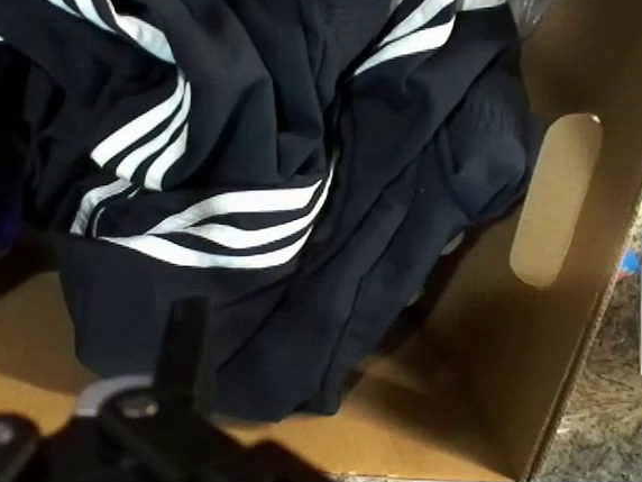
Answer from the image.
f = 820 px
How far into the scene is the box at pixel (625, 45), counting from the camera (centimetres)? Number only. 45.9
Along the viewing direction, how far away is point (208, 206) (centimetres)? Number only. 41.6
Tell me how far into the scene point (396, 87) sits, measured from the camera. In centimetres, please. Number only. 42.8
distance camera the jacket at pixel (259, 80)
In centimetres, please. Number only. 37.2
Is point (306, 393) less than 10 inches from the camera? no
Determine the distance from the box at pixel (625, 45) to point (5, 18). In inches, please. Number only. 12.9
